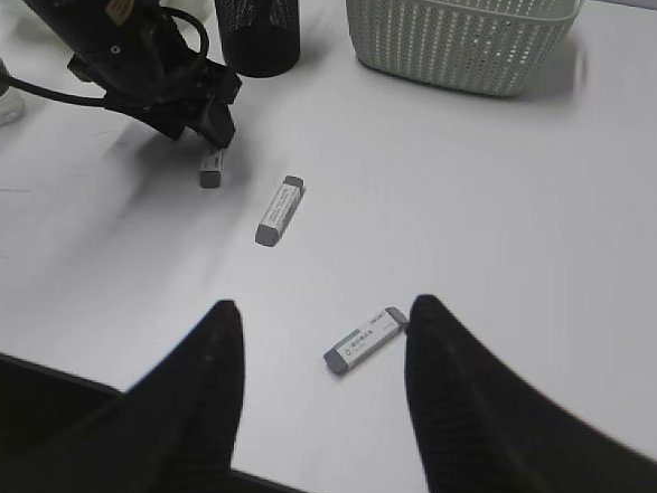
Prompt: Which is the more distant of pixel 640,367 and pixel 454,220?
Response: Pixel 454,220

